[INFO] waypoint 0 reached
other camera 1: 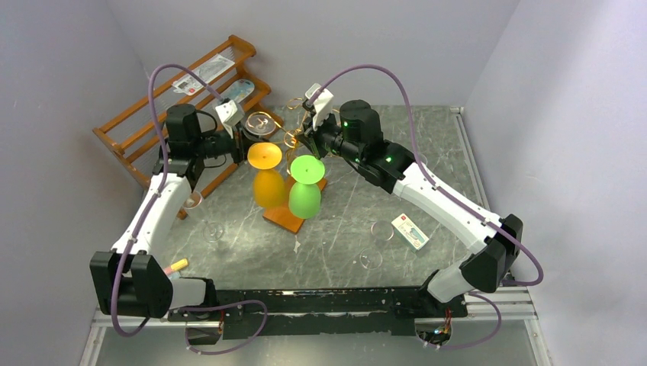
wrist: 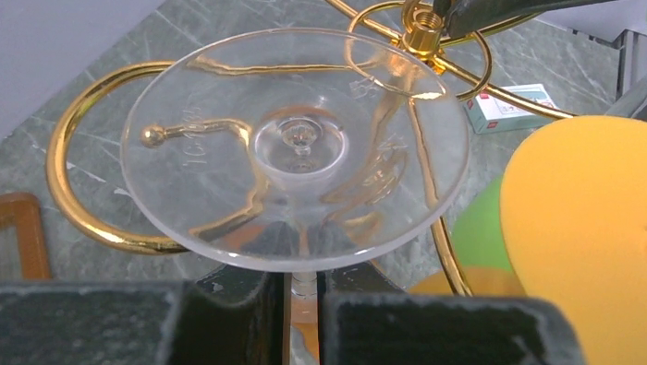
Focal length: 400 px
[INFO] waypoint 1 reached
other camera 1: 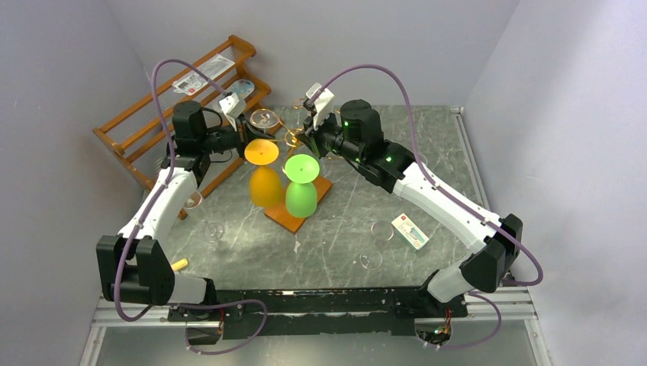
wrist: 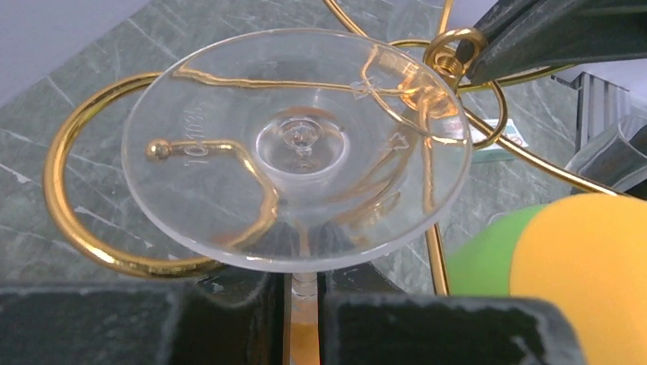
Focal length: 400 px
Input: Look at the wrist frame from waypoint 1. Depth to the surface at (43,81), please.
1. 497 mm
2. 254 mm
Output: 1
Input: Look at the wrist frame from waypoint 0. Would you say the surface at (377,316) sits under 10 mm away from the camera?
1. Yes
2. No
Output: 2
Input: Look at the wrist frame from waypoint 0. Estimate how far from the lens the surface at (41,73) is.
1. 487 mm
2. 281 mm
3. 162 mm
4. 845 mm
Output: 1
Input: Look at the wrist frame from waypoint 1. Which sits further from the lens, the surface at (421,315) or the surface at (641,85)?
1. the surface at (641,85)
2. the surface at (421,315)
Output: 1
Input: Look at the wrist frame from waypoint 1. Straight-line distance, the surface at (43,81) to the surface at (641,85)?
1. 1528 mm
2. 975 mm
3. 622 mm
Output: 2
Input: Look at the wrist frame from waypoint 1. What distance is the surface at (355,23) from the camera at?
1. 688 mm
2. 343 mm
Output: 1
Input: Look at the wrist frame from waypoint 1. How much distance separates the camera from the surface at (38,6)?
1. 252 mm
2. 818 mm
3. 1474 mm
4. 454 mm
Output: 4
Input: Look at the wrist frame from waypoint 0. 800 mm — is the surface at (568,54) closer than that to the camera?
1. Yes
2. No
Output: 1
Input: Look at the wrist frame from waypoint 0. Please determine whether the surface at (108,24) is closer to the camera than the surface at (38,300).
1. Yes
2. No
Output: 2
